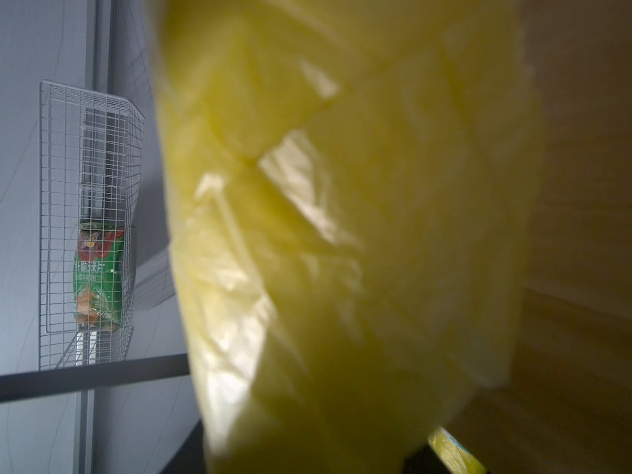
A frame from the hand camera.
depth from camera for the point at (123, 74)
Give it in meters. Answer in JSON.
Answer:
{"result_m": 0.420}
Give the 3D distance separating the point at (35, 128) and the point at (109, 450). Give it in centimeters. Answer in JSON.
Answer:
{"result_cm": 58.9}
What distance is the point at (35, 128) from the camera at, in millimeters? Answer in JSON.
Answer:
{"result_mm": 376}
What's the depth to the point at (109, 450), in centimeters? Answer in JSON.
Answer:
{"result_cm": 52.4}
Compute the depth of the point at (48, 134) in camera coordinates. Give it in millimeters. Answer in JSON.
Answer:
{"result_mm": 379}
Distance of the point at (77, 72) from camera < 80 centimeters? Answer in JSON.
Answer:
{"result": true}
